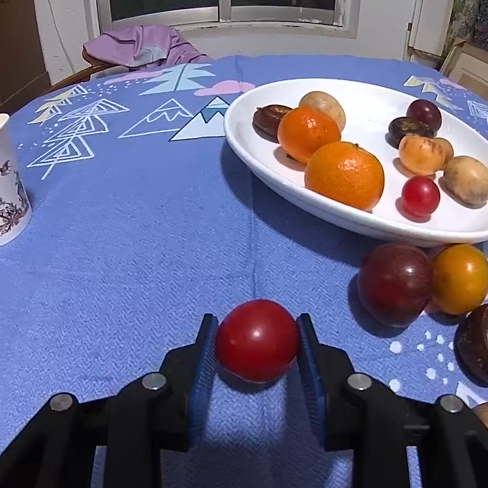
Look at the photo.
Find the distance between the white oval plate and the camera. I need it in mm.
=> about 301 millimeters
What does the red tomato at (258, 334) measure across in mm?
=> about 29 millimeters
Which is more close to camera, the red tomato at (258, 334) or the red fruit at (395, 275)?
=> the red tomato
